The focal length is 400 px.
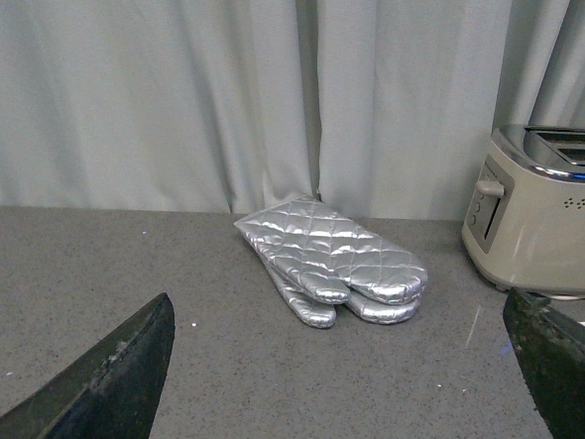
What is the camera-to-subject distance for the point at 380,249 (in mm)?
541

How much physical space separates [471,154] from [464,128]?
45 millimetres

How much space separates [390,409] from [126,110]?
0.542m

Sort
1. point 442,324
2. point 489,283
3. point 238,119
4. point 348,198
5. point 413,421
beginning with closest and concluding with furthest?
1. point 413,421
2. point 442,324
3. point 489,283
4. point 238,119
5. point 348,198

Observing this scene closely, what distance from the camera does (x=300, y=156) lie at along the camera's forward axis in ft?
2.060

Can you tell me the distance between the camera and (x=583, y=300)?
0.519 metres

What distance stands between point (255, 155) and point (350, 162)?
154mm

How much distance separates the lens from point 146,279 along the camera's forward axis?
53.8 cm

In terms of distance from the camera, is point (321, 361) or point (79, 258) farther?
point (79, 258)

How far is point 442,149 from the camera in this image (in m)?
0.616

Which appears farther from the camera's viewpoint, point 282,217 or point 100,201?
point 100,201

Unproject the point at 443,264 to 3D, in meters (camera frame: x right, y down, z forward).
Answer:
(0.225, 0.067, 0.584)

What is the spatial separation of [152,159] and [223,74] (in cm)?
18.3

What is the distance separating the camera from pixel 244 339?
1.485 ft

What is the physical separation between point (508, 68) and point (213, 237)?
50.7 cm

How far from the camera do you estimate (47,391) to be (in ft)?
0.215

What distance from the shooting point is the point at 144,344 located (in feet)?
0.264

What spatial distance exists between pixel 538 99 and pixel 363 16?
30.8 centimetres

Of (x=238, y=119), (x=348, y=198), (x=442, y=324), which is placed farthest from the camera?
(x=348, y=198)

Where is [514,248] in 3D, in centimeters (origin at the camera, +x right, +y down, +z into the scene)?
(27.8, 3.6, 49.0)

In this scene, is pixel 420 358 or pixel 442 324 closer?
pixel 420 358

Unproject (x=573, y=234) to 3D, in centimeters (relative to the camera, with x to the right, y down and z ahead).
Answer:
(33.1, 1.7, 45.8)

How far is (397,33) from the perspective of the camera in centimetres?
53.7
